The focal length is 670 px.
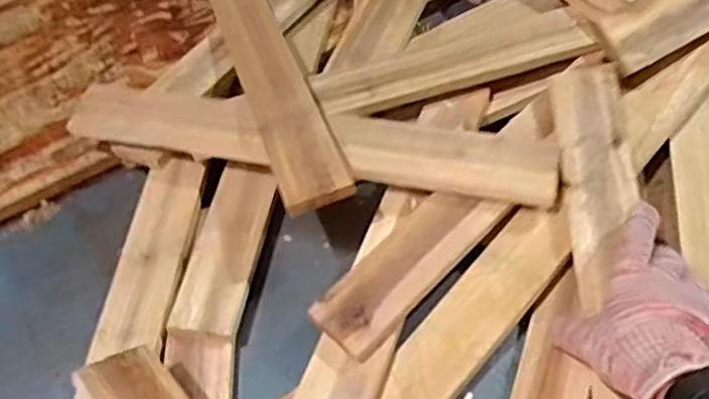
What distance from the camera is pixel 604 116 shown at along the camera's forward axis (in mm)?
601

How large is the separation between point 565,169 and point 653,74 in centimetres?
14.9

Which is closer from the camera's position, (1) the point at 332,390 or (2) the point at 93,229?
(1) the point at 332,390

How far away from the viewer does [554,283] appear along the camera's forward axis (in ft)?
1.856

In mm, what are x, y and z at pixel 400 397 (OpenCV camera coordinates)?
(37, 159, 542)

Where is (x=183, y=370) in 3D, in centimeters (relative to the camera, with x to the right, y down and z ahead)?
(-14.6, 14.6, 57.5)

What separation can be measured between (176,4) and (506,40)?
1.455ft

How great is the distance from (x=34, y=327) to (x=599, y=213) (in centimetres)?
51.9

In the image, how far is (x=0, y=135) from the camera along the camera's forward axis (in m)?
0.762

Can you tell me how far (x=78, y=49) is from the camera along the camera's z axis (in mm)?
841

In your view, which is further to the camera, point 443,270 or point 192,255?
point 192,255

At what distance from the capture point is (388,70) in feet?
2.290

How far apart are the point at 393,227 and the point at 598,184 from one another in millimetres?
180

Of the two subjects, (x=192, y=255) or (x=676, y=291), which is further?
(x=192, y=255)

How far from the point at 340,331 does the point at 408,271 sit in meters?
0.077

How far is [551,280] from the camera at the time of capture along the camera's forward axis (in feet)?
1.853

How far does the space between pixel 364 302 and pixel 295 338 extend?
90mm

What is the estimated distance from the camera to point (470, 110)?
0.679 m

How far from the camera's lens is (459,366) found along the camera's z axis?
0.540 m

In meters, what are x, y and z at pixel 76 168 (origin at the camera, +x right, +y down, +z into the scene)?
(-0.301, -0.033, 0.729)

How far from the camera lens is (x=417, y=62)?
69.8 centimetres

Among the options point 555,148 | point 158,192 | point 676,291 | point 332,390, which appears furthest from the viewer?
point 158,192

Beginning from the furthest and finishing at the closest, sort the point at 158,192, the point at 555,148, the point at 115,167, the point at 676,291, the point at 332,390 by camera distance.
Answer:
1. the point at 115,167
2. the point at 158,192
3. the point at 555,148
4. the point at 332,390
5. the point at 676,291
